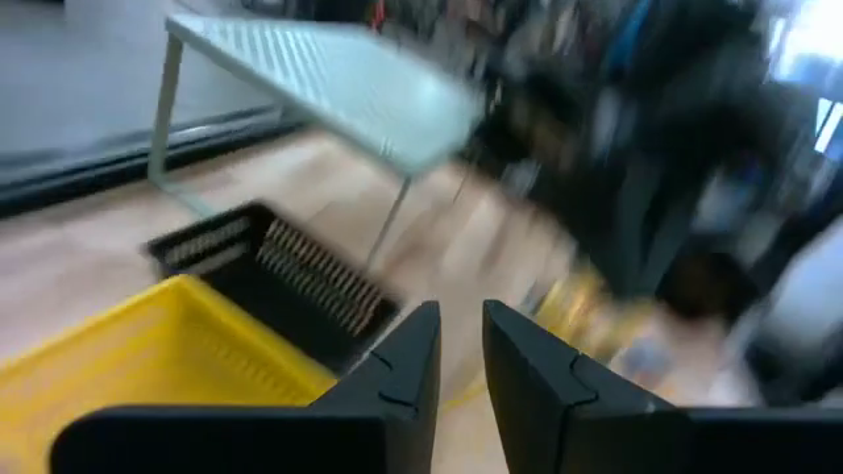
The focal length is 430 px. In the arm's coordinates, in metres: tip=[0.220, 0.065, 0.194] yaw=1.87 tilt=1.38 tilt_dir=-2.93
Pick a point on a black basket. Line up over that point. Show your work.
Black basket: at (256, 257)
Where the gripper would land: below the image
Gap right in the image ≈ -0.084 m
Gap up in the image ≈ 0.226 m
Image right, in the arm's axes = (cos(yaw), sin(yaw)) = (cos(1.87), sin(1.87)) = (-0.295, 0.956)
Image up, in the arm's axes = (-sin(yaw), cos(yaw)) = (-0.956, -0.295)
Move = gap right × image right + gap up × image up = -0.084 × (-0.295, 0.956) + 0.226 × (-0.956, -0.295) = (-0.191, -0.147) m
Target = tip + move = (0.220, 0.065) + (-0.191, -0.147) = (0.029, -0.082) m
Length of the move = √((-0.191)² + (-0.147)²) = 0.241 m
Lined up already (within 0.02 m)? 0.241 ≥ 0.02, so no
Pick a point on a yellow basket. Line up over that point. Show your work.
Yellow basket: at (174, 350)
Where the gripper would land: below the image
Gap right in the image ≈ -0.097 m
Gap up in the image ≈ 0.112 m
Image right, in the arm's axes = (cos(yaw), sin(yaw)) = (cos(1.87), sin(1.87)) = (-0.295, 0.956)
Image up, in the arm's axes = (-sin(yaw), cos(yaw)) = (-0.956, -0.295)
Move = gap right × image right + gap up × image up = -0.097 × (-0.295, 0.956) + 0.112 × (-0.956, -0.295) = (-0.078, -0.126) m
Target = tip + move = (0.220, 0.065) + (-0.078, -0.126) = (0.142, -0.061) m
Length of the move = √((-0.078)² + (-0.126)²) = 0.148 m
Lined up already (within 0.02 m)? 0.148 ≥ 0.02, so no
